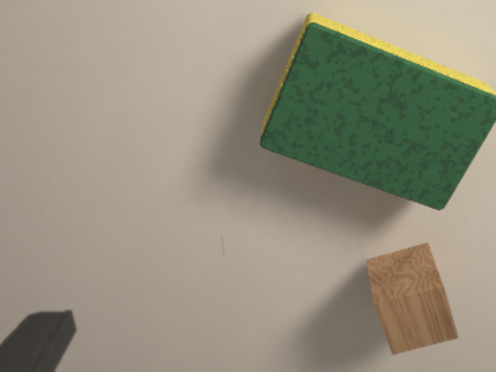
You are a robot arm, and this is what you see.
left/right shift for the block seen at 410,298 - 4.4 cm right.
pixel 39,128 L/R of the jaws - Left.
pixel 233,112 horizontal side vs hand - Left.
